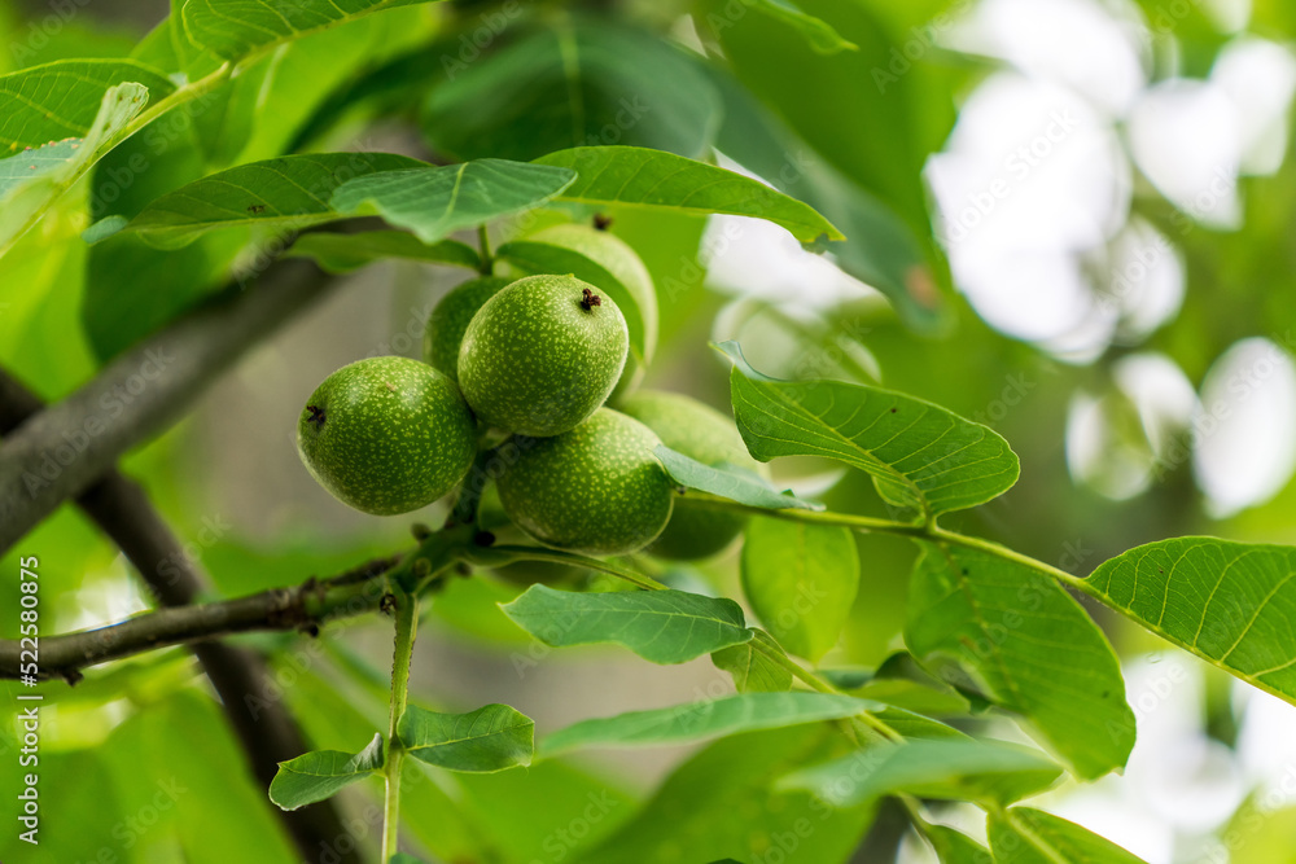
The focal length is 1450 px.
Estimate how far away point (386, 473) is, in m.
0.345
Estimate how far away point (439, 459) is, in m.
0.351
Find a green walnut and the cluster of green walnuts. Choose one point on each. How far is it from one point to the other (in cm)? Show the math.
Green walnut: pixel (386, 435), depth ≈ 34.1 cm
Cluster of green walnuts: pixel (530, 415), depth ≈ 35.0 cm
Gap in the image plane ≈ 3.3 cm
Depth gap = 35.0 - 34.1 = 0.9 cm
Distance = √(gap in the image plane² + depth gap²) = √(3.3² + 0.9²) = 3.4 cm
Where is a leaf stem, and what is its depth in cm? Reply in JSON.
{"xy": [656, 586], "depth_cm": 34.0}
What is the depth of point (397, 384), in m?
0.347
